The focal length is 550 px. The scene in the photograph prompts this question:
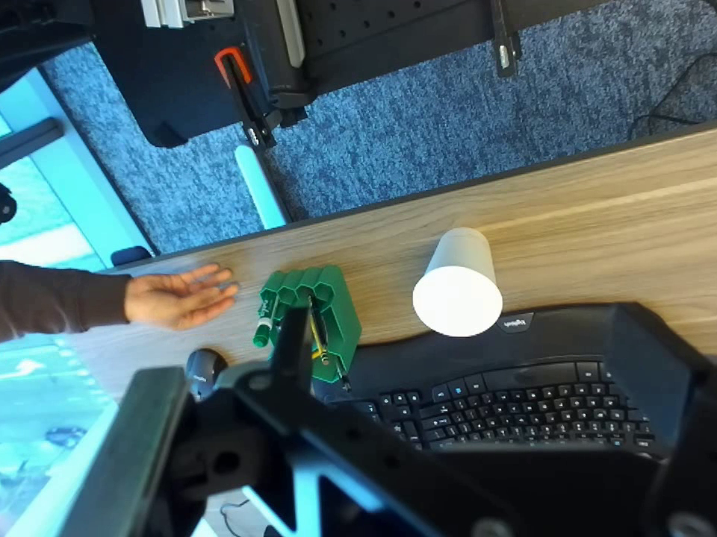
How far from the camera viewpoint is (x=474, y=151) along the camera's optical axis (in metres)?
1.376

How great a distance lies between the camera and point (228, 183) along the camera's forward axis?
61.11 inches

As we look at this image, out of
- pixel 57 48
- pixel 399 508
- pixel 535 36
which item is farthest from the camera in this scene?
pixel 535 36

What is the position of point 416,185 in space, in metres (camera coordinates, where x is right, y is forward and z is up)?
(0.154, 1.455, 0.222)

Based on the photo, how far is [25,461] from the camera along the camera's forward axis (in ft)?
7.796

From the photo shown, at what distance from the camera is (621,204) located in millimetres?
570

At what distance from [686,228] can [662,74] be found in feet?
2.673

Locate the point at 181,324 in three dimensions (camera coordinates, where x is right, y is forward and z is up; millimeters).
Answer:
(-218, 676, -69)

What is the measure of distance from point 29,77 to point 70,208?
1.307 ft

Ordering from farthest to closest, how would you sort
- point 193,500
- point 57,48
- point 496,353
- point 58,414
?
point 58,414
point 496,353
point 57,48
point 193,500

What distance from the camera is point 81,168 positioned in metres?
1.609

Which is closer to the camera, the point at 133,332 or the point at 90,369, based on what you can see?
the point at 133,332

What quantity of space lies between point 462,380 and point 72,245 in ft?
4.968

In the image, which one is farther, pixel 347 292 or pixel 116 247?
pixel 116 247

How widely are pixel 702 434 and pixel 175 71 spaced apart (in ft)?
2.004

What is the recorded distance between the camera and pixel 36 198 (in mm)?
1695

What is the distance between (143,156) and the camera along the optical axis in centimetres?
156.7

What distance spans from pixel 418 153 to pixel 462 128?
0.414 feet

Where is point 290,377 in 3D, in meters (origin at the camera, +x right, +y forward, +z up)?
(-0.015, 0.122, -0.024)

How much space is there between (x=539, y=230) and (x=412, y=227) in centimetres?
14.3

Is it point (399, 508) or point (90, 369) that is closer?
point (399, 508)

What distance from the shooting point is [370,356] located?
29.70 inches

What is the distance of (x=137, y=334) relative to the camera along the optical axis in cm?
87.3
